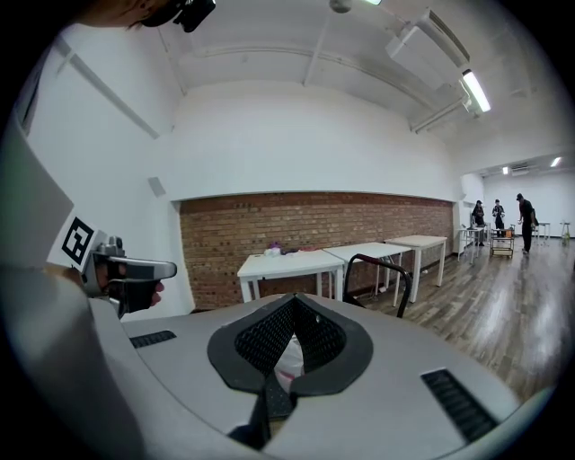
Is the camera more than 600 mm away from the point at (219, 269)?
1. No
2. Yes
2. Yes
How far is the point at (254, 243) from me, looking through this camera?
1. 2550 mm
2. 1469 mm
2. 1469 mm
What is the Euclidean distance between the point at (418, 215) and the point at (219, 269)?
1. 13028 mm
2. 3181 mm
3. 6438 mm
2. 3181 mm
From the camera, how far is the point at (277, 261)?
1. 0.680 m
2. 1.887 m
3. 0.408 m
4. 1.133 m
4. 1.133 m
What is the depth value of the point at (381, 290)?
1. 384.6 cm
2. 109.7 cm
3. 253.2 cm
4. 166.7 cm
4. 166.7 cm
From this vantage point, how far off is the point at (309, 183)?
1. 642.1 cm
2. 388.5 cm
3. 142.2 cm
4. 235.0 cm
3. 142.2 cm
